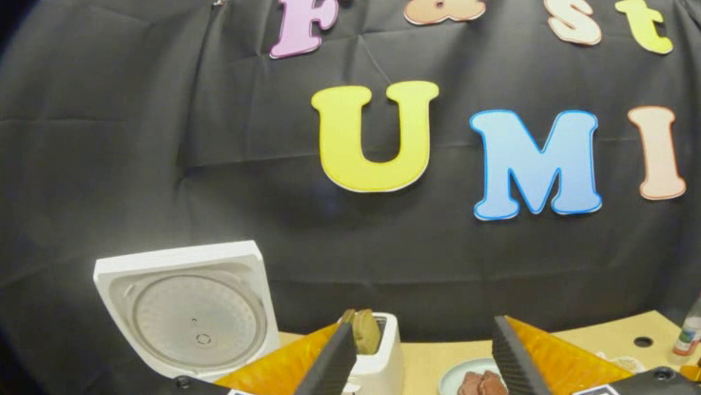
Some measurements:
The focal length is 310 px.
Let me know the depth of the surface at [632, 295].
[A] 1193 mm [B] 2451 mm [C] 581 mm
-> C
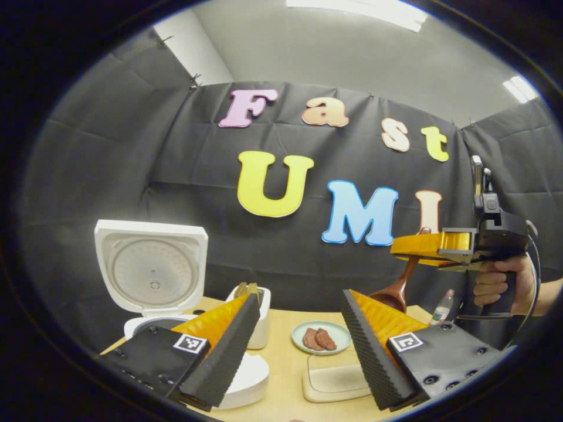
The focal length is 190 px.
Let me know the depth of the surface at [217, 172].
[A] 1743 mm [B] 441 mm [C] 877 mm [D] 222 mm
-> C
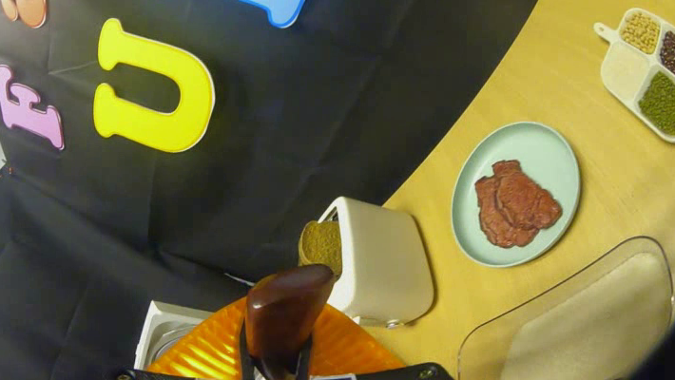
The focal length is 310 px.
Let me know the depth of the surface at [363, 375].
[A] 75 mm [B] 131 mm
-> A
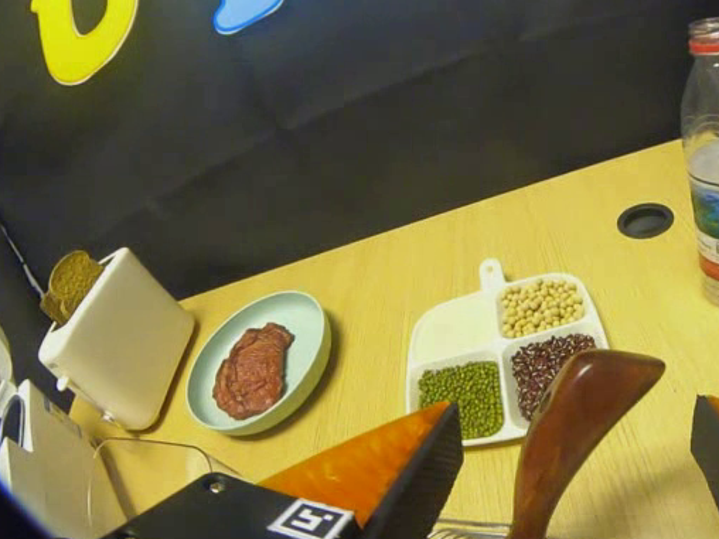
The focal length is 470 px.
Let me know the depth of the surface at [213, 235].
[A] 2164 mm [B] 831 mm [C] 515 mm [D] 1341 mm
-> B
